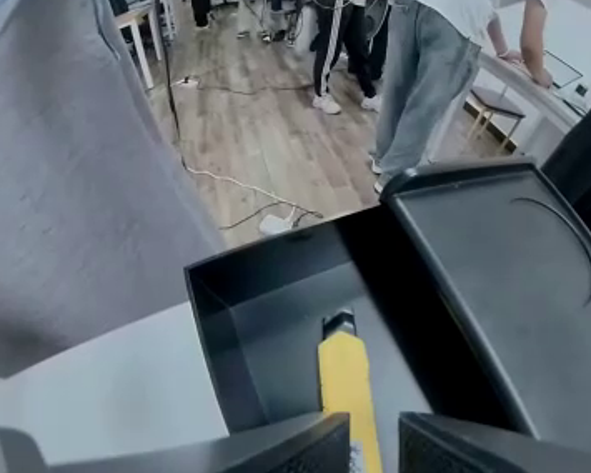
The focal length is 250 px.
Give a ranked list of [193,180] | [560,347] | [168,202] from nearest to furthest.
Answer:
1. [560,347]
2. [168,202]
3. [193,180]

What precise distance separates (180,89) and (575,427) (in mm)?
3053

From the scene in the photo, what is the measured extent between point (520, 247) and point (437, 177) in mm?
64

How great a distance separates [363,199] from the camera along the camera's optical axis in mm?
1319

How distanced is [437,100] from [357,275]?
1022mm

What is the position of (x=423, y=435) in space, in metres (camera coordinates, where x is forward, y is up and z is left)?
(0.059, -0.066, -0.039)

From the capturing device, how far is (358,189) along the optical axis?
1.369 m

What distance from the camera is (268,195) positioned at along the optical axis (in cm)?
136.8

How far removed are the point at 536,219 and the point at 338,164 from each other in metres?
1.453

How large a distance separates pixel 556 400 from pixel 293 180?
4.684 ft

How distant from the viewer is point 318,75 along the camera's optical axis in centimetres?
186.2

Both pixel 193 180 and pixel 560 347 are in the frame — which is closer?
pixel 560 347

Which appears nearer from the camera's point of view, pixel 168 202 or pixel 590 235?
pixel 590 235

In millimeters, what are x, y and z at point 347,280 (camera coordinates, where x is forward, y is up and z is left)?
(170, -30, -35)

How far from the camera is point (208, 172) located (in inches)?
60.27

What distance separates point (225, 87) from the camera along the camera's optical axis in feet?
7.523

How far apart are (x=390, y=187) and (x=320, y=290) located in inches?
3.23

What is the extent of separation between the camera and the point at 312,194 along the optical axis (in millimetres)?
1356

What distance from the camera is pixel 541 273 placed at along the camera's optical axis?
0.311 feet

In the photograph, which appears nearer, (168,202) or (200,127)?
(168,202)

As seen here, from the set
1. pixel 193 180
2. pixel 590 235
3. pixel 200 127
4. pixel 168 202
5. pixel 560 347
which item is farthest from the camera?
pixel 200 127

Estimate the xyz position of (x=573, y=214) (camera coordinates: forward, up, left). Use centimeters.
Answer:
(11.2, 2.9, -19.2)

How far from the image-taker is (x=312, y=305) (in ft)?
0.533
